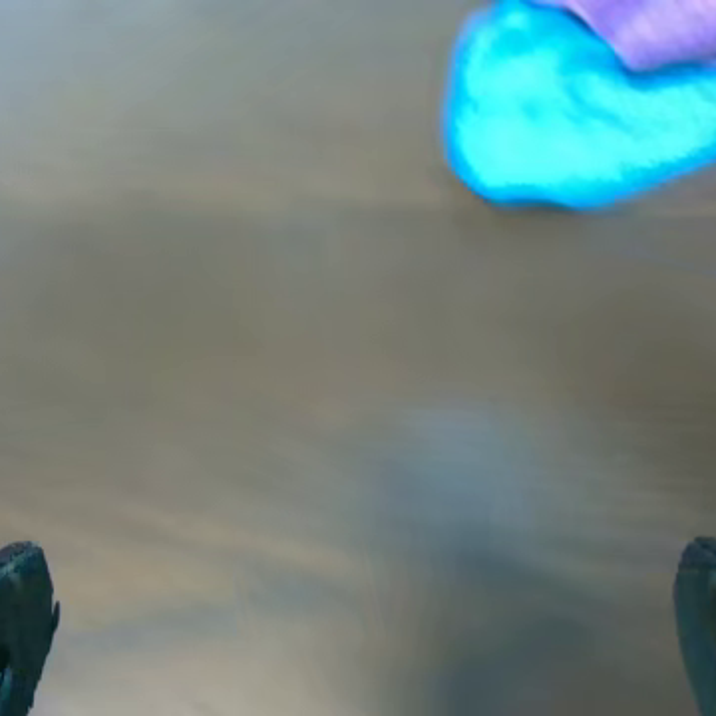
The horizontal offset in the image from the tool tip to the blue cloth located at (579,120) is one hundred seven millimetres to the right.
The approach depth from the fingertips to the blue cloth located at (579,120) is about two hundred sixty millimetres.
Seen from the wrist camera, the blue cloth located at (579,120) sits off the gripper axis vertically, at forty-six millimetres up.
